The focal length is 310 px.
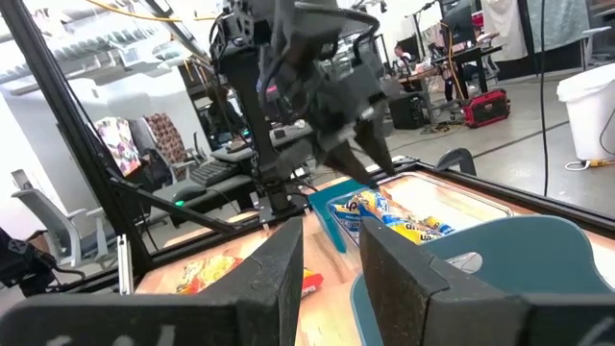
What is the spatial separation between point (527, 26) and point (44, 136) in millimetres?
7063

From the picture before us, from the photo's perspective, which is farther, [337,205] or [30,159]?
[30,159]

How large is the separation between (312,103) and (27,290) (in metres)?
0.808

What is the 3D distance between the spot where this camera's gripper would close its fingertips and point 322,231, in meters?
0.549

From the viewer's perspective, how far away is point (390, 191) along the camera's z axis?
0.730m

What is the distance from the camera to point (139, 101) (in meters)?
4.258

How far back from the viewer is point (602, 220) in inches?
15.08

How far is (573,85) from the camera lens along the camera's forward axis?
6.981 ft

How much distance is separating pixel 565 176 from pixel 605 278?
233.7 centimetres

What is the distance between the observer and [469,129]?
12.720ft

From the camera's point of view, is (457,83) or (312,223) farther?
(457,83)

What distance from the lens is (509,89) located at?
5.099 meters

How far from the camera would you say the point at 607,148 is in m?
2.130

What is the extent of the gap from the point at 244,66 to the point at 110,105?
4.357m

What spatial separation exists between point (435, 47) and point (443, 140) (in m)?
1.437

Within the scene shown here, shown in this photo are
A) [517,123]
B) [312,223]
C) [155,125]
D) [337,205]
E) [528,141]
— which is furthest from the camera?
[155,125]

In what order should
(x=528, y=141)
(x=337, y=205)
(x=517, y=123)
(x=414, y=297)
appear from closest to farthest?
(x=414, y=297) → (x=337, y=205) → (x=528, y=141) → (x=517, y=123)

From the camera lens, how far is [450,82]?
439.9 cm

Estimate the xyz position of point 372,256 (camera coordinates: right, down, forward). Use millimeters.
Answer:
(20, 23, 91)

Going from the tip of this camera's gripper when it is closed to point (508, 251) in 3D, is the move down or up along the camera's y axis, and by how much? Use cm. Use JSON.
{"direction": "down", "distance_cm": 4.8}

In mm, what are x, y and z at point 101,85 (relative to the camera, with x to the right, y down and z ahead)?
(-2684, -1190, 4070)

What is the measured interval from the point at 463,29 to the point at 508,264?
463.9cm

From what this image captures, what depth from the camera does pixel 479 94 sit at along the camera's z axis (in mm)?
4236

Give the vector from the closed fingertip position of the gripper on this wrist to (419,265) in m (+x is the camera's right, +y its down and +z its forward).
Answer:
(0.015, 0.002, -0.039)

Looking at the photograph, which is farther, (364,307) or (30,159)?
(30,159)

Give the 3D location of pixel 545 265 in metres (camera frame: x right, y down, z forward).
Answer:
(0.201, 0.076, 0.258)

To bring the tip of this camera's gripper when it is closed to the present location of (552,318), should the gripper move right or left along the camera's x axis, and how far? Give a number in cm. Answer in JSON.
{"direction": "right", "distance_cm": 1.8}
